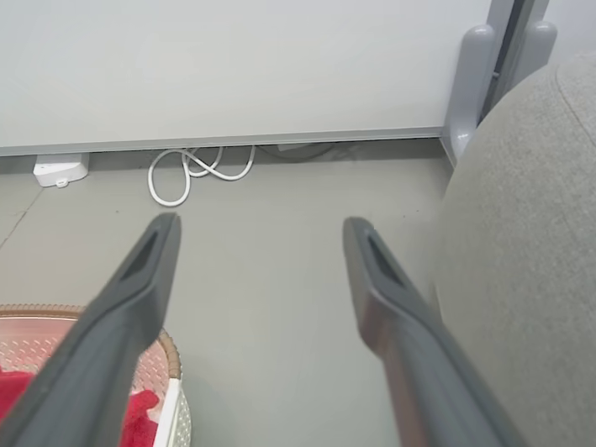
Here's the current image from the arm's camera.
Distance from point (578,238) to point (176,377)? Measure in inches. Somewhere around 11.4 in.
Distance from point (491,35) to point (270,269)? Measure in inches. Somewhere around 17.1 in.
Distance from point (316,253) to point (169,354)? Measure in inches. Somewhere around 12.1 in.
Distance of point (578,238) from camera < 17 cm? No
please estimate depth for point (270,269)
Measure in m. 0.596 m or so.
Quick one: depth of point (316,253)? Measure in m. That's 0.613 m.
